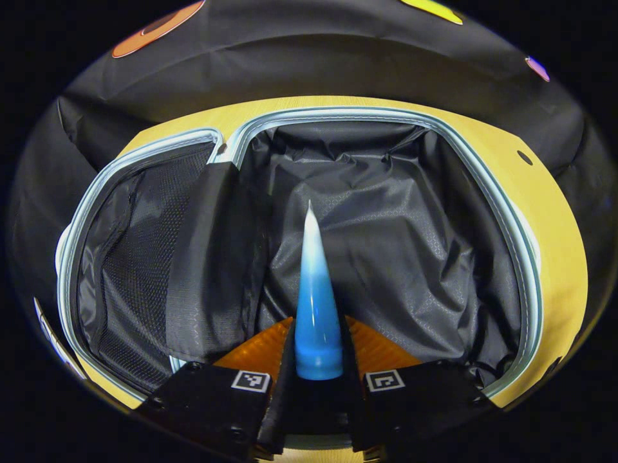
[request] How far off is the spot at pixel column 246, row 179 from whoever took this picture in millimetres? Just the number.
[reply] 166
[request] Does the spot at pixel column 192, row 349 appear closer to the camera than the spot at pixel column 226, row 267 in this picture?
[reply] yes
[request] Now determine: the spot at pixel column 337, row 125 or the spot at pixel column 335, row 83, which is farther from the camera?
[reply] spot at pixel column 335, row 83
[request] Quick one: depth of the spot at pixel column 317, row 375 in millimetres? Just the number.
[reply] 76
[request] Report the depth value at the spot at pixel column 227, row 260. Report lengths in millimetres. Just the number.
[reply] 123
